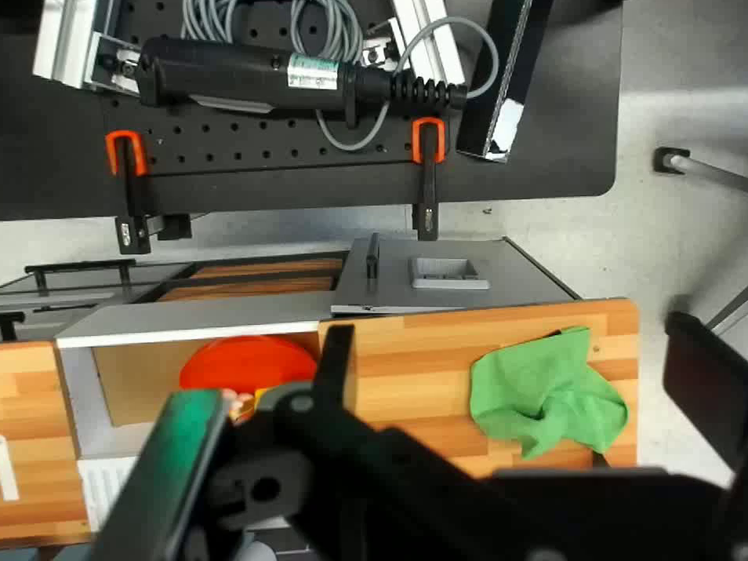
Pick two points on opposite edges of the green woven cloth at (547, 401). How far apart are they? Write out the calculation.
True span: about 17.6 cm
Edge pixels: (477, 423), (609, 383)
Apparent span = sqrt((609 - 477)^2 + (423 - 383)^2) = 138 px
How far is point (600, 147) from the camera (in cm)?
64.0
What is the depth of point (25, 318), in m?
0.833
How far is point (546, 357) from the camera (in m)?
0.679
